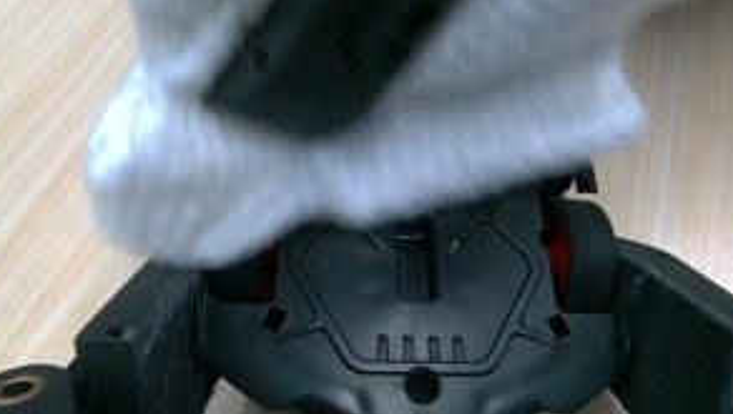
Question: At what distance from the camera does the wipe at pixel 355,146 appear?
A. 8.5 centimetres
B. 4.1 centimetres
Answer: A

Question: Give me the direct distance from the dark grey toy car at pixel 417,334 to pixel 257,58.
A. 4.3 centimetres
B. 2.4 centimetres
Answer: A

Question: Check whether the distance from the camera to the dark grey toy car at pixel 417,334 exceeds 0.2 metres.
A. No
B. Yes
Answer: A

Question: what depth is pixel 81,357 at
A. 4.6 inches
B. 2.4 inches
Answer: B

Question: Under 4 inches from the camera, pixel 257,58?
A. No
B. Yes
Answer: B

